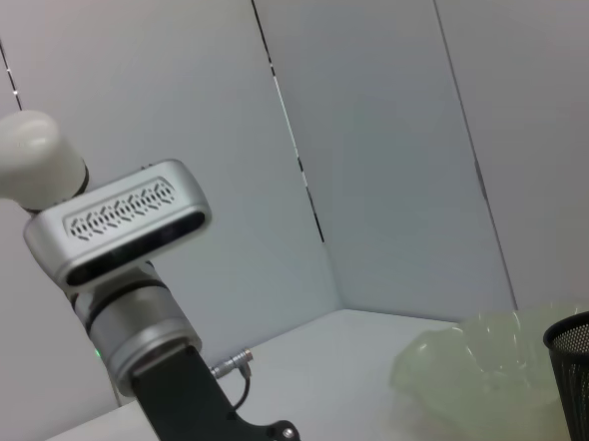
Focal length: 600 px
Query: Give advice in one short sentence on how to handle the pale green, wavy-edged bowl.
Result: Grip its wavy rim gently and keep it level, as it may be fragile.
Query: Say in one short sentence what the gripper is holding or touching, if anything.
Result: The gripper doesn't appear to be holding or touching anything in view.
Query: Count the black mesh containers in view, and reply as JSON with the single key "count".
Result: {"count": 1}
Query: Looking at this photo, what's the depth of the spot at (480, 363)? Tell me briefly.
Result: 63.2 centimetres.
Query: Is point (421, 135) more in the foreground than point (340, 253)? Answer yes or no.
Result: Yes
